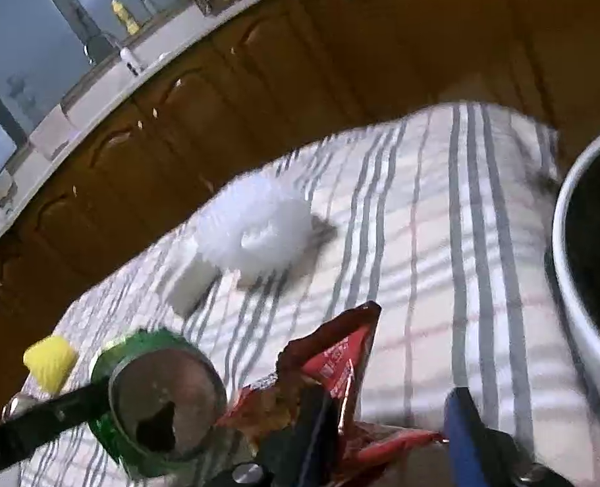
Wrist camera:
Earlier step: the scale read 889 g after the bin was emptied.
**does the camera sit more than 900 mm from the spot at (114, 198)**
Yes.

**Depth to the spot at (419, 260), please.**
About 209 mm.

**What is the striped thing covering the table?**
A plaid tablecloth

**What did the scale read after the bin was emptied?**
The scale read 889 g.

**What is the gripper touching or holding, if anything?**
Possibly a shiny red wrapper

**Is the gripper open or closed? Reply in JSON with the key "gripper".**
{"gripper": "open"}

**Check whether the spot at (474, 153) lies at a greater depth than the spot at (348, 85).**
No.

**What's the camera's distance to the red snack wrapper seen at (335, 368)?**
About 123 mm.

